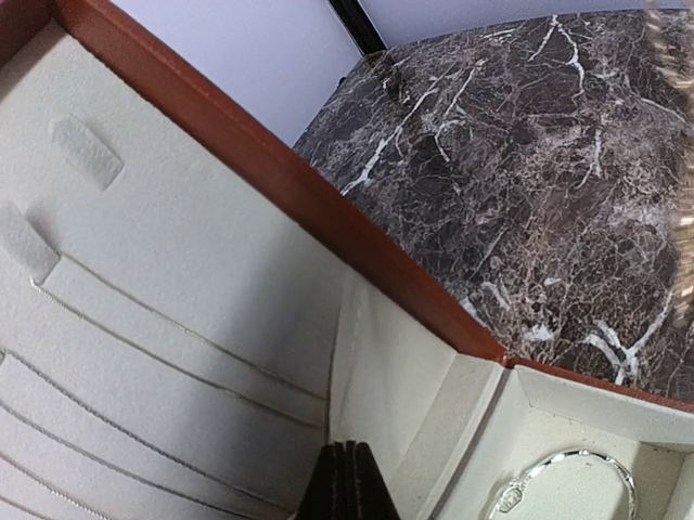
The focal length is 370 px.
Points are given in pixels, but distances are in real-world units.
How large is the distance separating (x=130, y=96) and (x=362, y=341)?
90 millimetres

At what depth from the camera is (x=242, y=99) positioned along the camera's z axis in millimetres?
426

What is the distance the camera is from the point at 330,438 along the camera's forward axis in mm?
101

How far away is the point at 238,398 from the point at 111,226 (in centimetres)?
5.1

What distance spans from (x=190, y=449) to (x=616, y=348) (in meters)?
0.178

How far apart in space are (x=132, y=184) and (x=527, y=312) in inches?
7.20

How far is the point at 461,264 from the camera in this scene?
0.217 meters

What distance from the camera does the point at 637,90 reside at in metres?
0.202

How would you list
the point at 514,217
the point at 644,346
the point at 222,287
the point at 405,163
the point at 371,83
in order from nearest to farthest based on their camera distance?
the point at 222,287 < the point at 644,346 < the point at 514,217 < the point at 405,163 < the point at 371,83

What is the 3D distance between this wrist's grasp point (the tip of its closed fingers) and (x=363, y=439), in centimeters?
1.5

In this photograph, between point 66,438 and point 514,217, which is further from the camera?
point 514,217

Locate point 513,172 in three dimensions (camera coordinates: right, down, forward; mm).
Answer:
(121, -61, 233)

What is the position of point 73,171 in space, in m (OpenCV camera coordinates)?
(-0.058, -0.020, 0.066)

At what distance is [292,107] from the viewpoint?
48.3 centimetres

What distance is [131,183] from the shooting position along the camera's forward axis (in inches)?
2.90

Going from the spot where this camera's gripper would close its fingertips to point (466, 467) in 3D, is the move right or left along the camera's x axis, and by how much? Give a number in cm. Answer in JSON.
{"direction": "right", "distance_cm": 3.8}

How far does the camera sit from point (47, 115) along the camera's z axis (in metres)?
0.061

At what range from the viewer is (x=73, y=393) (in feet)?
0.215

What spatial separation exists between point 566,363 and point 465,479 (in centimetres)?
8.6

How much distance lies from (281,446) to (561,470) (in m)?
0.123

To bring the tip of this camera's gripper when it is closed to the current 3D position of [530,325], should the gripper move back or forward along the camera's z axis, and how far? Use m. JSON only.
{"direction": "forward", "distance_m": 0.079}

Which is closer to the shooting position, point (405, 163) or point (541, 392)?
point (541, 392)

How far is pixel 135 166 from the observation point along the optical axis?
0.242 ft

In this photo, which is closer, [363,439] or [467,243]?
[363,439]

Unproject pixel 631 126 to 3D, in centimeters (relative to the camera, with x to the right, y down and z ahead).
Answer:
(20.6, -9.5, 19.2)

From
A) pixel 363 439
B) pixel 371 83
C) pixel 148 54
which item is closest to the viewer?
pixel 148 54

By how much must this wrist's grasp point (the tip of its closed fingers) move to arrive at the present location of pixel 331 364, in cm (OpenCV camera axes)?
(-0.4, -2.5, 0.9)
